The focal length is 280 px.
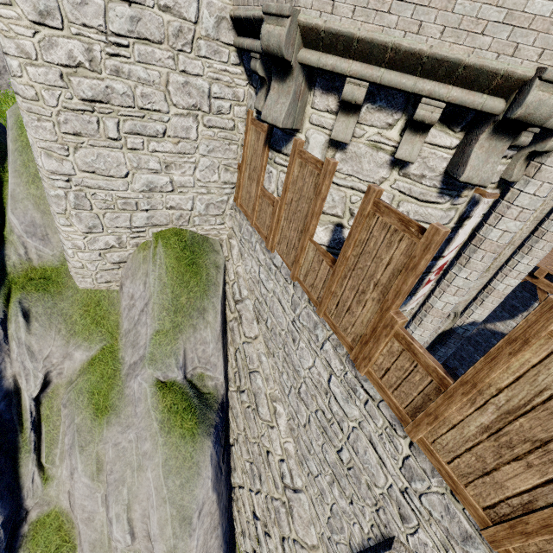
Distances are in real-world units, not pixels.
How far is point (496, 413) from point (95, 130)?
7.27 metres

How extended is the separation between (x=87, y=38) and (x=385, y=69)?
4.71 metres

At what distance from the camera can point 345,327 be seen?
4125mm

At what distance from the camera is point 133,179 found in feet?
19.9

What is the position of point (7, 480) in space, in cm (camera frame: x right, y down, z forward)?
(-613, 465, 630)

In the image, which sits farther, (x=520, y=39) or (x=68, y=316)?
(x=68, y=316)

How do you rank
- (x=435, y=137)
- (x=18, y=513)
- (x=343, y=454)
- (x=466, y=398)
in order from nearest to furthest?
(x=466, y=398), (x=435, y=137), (x=343, y=454), (x=18, y=513)

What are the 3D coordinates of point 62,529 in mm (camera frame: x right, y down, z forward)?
(-5351, 6323, 6918)

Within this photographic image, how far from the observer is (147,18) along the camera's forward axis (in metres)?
4.62

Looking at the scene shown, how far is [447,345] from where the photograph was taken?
379 inches

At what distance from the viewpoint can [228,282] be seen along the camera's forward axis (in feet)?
26.1

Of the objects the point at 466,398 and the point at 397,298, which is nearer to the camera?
the point at 466,398

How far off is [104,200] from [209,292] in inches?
125

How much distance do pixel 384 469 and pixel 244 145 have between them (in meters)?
6.55

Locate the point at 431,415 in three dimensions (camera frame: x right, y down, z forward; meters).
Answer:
(1.68, 1.50, 3.00)

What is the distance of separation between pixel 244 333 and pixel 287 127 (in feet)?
16.3

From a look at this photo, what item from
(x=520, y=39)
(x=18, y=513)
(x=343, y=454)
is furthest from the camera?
(x=18, y=513)

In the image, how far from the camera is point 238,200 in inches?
279

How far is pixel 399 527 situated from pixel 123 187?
7.67 metres

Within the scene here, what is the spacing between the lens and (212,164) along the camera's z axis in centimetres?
661

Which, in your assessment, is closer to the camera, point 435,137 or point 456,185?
point 435,137

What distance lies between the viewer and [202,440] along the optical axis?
258 inches

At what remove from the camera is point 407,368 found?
325 centimetres
